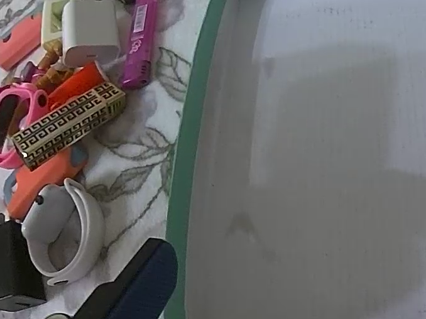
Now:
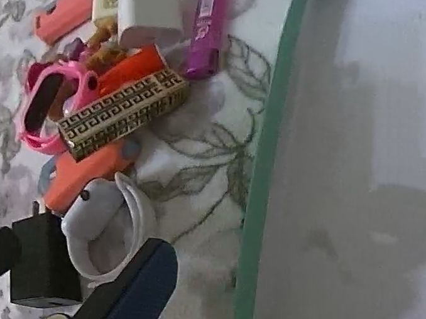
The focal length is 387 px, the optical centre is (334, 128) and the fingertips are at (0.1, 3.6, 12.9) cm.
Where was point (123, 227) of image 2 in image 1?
[76, 228]
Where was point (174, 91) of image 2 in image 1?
[113, 101]
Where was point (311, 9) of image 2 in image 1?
[229, 15]
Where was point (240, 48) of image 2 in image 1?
[169, 58]
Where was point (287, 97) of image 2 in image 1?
[206, 97]
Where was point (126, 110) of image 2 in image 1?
[70, 122]
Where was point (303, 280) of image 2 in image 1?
[230, 261]
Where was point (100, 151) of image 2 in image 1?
[50, 159]
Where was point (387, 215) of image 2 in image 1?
[304, 195]
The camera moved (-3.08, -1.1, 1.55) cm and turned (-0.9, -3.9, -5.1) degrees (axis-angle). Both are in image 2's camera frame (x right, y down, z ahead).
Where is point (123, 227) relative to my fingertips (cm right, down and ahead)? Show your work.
Match in image 1: (76, 228)
Lens distortion: too large to triangulate
Depth ≈ 19.0 cm
Right of the camera ≈ -11.9 cm
Down from the camera ≈ 5.6 cm
From the fingertips = (right, down, depth) - fingertips = (-11.9, 5.6, 19.0) - (0.1, 3.6, 12.9) = (-12.0, 2.0, 6.1) cm
Would the fingertips close on that exact spot? no
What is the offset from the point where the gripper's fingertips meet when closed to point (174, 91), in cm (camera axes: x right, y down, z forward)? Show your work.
Match in image 1: (113, 101)
Lens distortion: too large to triangulate
Depth ≈ 20.7 cm
Right of the camera ≈ -9.1 cm
Down from the camera ≈ -2.1 cm
From the fingertips = (right, down, depth) - fingertips = (-9.1, -2.1, 20.7) - (0.1, 3.6, 12.9) = (-9.2, -5.7, 7.8) cm
Would the fingertips close on that exact spot? no
